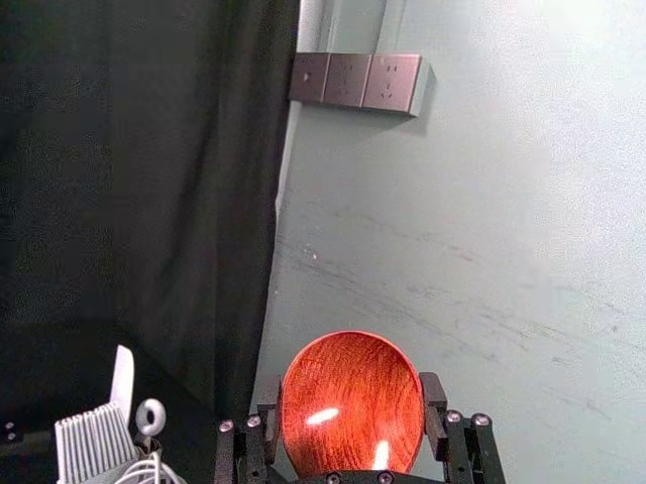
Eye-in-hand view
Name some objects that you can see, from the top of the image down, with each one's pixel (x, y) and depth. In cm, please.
- wall power socket: [394, 83]; 63.0 cm
- black curtain: [141, 141]; 68.4 cm
- white knife: [123, 375]; 22.5 cm

